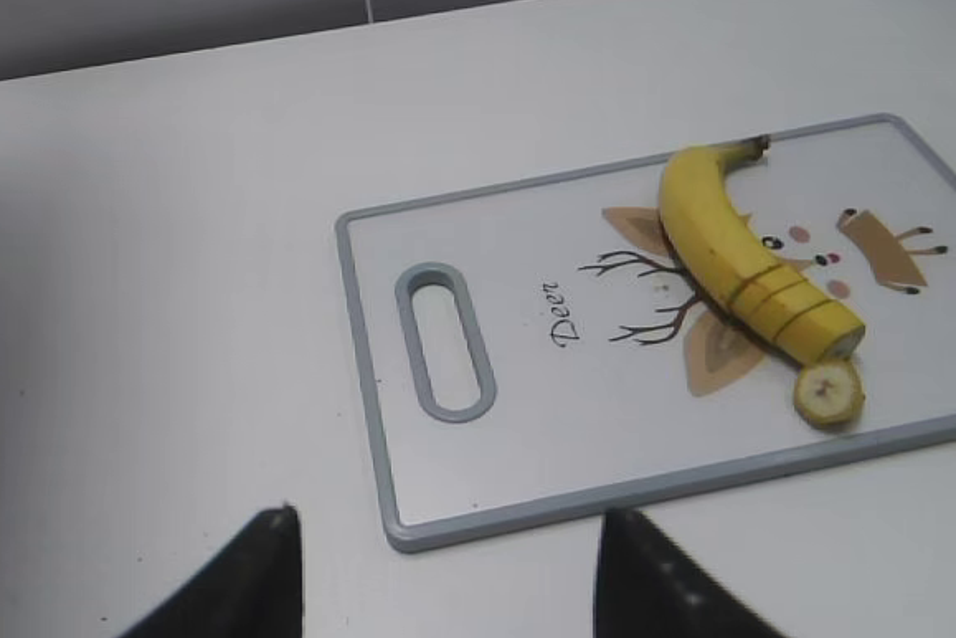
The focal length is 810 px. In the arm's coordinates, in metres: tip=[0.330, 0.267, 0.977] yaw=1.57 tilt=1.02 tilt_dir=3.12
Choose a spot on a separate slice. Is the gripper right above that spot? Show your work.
Separate slice: at (832, 394)
Where the gripper would land: below the picture
Gap right in the picture ~ 0.185 m
Gap up in the picture ~ 0.167 m
Picture right, in the arm's axes = (cos(yaw), sin(yaw)) = (cos(1.57), sin(1.57)) = (0.001, 1.000)
Picture up, in the arm's axes = (-sin(yaw), cos(yaw)) = (-1.000, 0.001)
Move = gap right * picture right + gap up * picture up = 0.185 * (0.001, 1.000) + 0.167 * (-1.000, 0.001) = (-0.167, 0.185) m
Goal = tip + move = (0.330, 0.267) + (-0.167, 0.185) = (0.163, 0.452) m
Distance to move = sqrt((-0.167)**2 + 0.185**2) = 0.249 m
Lined up (within 0.02 m)? 0.249 >= 0.02, so no
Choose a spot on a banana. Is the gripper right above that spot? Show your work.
Banana: at (728, 248)
Where the gripper would land: below the picture
Gap right in the picture ~ 0.149 m
Gap up in the picture ~ 0.244 m
Picture right, in the arm's axes = (cos(yaw), sin(yaw)) = (cos(1.57), sin(1.57)) = (0.001, 1.000)
Picture up, in the arm's axes = (-sin(yaw), cos(yaw)) = (-1.000, 0.001)
Move = gap right * picture right + gap up * picture up = 0.149 * (0.001, 1.000) + 0.244 * (-1.000, 0.001) = (-0.244, 0.149) m
Goal = tip + move = (0.330, 0.267) + (-0.244, 0.149) = (0.086, 0.416) m
Distance to move = sqrt((-0.244)**2 + 0.149**2) = 0.286 m
Lined up (within 0.02 m)? 0.286 >= 0.02, so no
